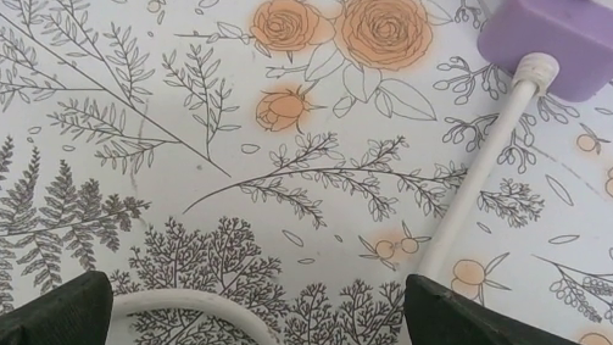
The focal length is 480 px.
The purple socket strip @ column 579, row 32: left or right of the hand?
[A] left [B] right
B
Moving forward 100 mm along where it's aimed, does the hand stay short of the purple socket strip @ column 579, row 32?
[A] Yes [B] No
B
